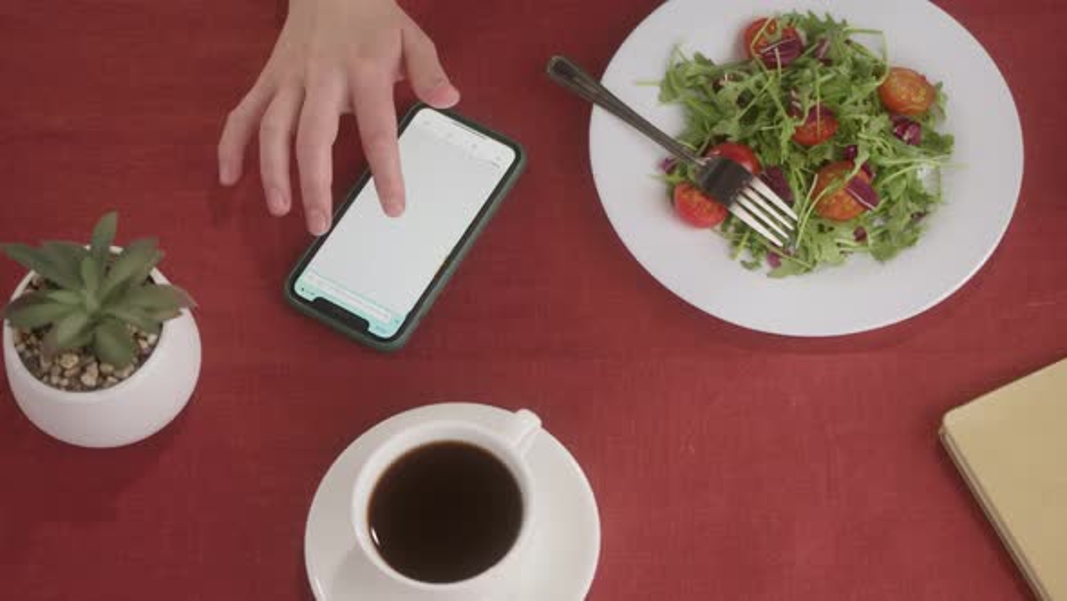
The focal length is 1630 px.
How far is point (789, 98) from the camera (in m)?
1.019
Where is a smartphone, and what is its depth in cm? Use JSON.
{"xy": [413, 243], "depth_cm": 100.0}
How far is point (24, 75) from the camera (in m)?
1.039
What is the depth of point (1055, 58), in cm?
105.6
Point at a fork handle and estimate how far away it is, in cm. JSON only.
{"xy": [612, 104], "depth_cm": 100.9}
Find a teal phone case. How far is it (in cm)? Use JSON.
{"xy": [438, 276], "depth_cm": 99.3}
